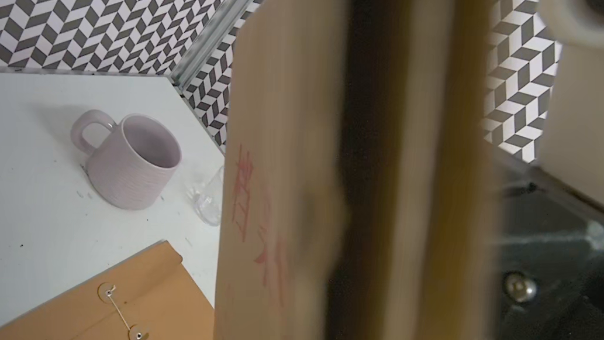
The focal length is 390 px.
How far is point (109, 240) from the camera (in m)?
0.50
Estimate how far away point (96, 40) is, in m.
0.62
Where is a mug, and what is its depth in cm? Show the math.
Location: (133, 163)
Edges: (96, 190), (145, 116)
Span in pixels = sqrt((145 - 96)^2 + (190 - 116)^2) = 89 px
Real span: about 11.6 cm
Depth = focal length * real span / span in pixels = 390 * 11.6 / 89 = 50.8 cm
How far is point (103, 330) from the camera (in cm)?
43.1
